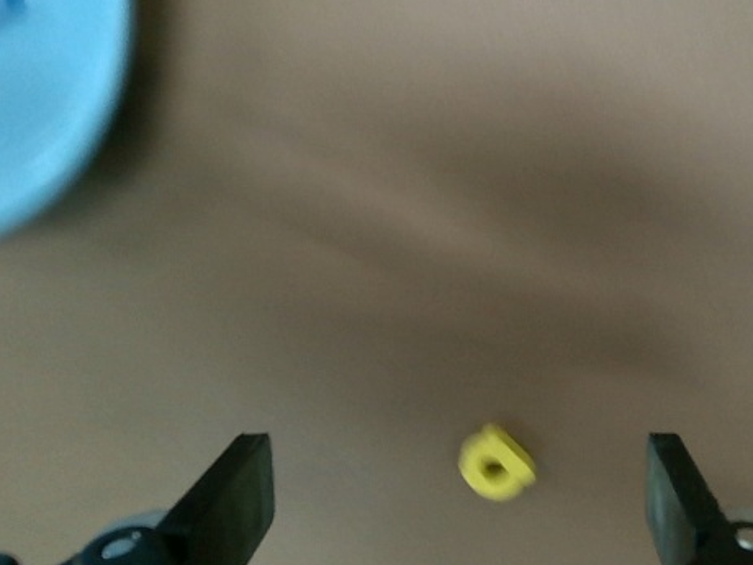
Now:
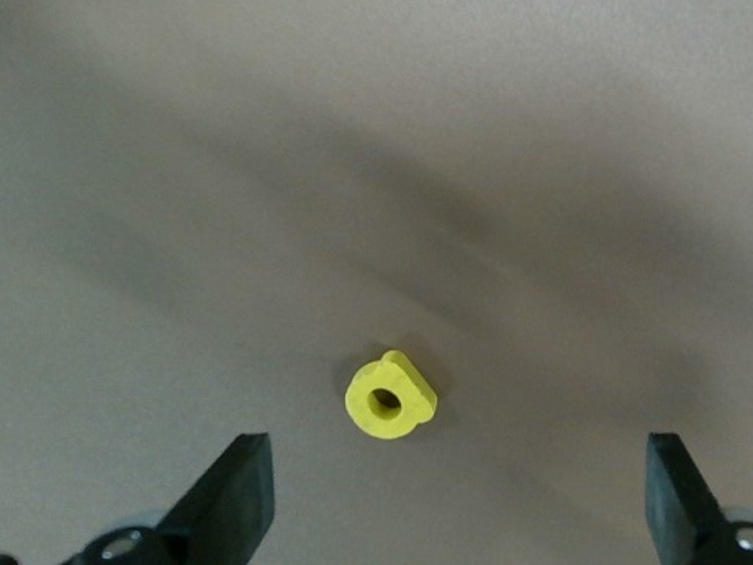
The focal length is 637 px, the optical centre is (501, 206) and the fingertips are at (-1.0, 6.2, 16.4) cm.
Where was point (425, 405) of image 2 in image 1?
[524, 467]
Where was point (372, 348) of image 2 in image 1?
[475, 426]
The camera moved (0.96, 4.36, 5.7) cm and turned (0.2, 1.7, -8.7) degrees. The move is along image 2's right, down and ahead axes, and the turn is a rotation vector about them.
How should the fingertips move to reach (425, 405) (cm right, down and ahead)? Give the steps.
In image 1: (524, 467)
Lens distortion: small
Without the rotation = (524, 467) rotated by (-0.2, -1.7, 8.7) degrees = (465, 469)
Shift in y = 469 − 405 = 64 px
Pixels from centre = 469 − 206 = 263 px
Depth = (focal length × move down − pixels from centre × move ahead) / shift = (637 × 4.36 − 263 × 5.7) / 64 = (2777.32 − 1499.1) / 64 = 1278.22 / 64 = 20.0 cm
Right of the camera = (x − centre x) × depth / focal length = (425 − 501) × 20.0 / 637 = -2.4 cm
Down from the camera = (y − centre y) × depth / focal length = (405 − 206) × 20.0 / 637 = 6.2 cm
Offset = (right, down, depth) − fingertips = (-2.4, 6.2, 20.0) − (-1.0, 6.2, 16.4) = (-1.4, 0.0, 3.6) cm
Would the fingertips close on that exact spot? no
